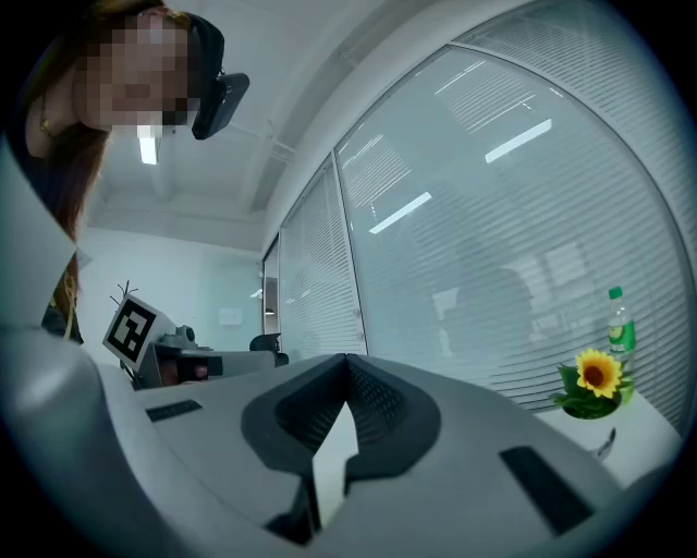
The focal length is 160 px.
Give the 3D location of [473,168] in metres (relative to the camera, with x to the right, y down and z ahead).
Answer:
(0.378, -0.333, 0.383)

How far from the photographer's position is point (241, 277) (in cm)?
214.5

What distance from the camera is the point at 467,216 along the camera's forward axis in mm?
404

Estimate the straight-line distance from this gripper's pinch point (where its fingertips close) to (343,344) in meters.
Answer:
0.70

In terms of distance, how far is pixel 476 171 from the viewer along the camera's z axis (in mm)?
377

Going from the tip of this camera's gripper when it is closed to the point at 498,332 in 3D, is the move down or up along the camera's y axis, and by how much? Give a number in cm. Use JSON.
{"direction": "down", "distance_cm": 8.9}

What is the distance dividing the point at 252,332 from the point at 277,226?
4.795ft

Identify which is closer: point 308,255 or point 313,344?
point 313,344

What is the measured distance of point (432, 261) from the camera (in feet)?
1.58

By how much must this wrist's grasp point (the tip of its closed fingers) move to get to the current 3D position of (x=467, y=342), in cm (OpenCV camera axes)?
(32.4, 12.7, 26.8)

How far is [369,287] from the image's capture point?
67.2cm

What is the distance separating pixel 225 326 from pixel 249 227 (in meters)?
1.76

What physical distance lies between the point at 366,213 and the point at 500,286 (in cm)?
59.9

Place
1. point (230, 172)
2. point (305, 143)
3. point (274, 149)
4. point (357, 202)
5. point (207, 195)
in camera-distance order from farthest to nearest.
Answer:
point (207, 195) > point (230, 172) > point (274, 149) > point (305, 143) > point (357, 202)

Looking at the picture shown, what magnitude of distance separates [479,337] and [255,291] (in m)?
2.56

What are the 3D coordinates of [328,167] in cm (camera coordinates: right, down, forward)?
(-17.3, -84.5, 113.4)

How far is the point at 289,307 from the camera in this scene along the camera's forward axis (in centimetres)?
131.5

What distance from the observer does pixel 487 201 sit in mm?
359

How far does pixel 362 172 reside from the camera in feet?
2.59

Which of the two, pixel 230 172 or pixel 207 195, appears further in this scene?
pixel 207 195

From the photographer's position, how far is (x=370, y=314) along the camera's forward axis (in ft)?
2.13

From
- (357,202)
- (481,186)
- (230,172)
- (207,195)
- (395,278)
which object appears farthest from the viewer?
(207,195)

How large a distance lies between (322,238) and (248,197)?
2316 mm

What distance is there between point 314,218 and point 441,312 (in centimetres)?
105.5

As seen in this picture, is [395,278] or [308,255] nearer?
[395,278]

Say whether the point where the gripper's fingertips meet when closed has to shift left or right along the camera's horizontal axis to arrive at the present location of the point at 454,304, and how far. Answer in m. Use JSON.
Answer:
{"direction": "right", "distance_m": 0.301}

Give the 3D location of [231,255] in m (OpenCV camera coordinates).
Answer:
(-1.784, -0.311, 2.143)
